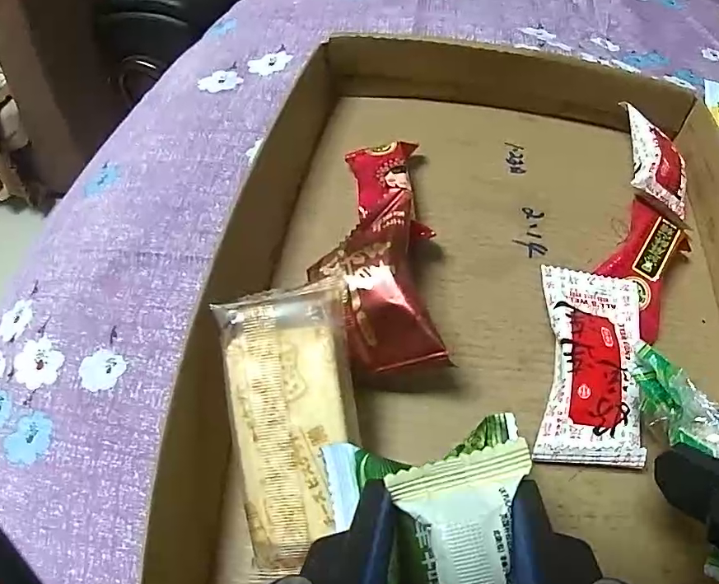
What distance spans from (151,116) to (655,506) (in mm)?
308

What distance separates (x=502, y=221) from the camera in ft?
0.68

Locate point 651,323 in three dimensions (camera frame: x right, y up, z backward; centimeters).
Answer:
(10.8, -0.9, -16.7)

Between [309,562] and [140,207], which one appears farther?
[140,207]

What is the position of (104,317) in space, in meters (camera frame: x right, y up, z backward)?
(-0.107, -0.007, -0.192)

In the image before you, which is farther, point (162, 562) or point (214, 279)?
point (214, 279)

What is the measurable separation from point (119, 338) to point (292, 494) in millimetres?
100

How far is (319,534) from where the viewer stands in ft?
0.44

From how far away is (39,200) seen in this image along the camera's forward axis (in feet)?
4.34

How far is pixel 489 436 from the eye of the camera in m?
0.13

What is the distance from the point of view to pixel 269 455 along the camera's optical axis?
140mm

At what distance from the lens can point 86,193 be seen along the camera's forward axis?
0.773 feet

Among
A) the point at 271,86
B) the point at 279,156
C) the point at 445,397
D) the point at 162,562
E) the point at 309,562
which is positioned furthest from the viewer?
the point at 271,86

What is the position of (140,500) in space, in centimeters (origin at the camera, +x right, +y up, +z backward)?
(-7.8, -6.7, -15.2)

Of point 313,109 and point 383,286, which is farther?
point 313,109

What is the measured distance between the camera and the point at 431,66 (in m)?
0.24

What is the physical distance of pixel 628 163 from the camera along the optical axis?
22.7 centimetres

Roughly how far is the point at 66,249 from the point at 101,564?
0.14 meters

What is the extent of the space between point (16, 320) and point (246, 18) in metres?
0.25

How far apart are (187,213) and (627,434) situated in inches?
7.82

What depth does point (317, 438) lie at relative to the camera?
0.14m

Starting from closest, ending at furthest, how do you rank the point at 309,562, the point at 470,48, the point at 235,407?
the point at 309,562 → the point at 235,407 → the point at 470,48

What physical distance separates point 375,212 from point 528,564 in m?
0.13
